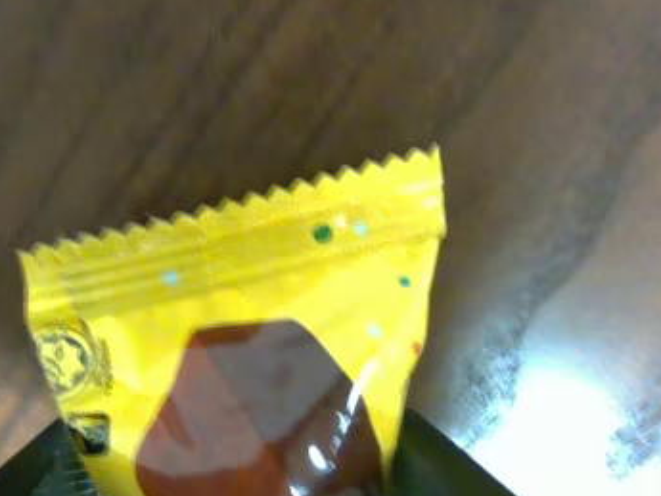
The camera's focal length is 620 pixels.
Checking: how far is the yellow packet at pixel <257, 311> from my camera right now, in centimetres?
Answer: It's 7.4 cm away.
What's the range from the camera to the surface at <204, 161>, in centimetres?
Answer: 8.5 cm, roughly.
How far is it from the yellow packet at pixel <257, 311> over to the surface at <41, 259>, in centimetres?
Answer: Roughly 2.8 cm in a straight line.
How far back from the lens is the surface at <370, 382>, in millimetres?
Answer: Around 77 mm.
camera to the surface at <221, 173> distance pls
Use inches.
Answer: Its depth is about 3.4 in.
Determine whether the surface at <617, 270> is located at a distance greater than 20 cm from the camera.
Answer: no
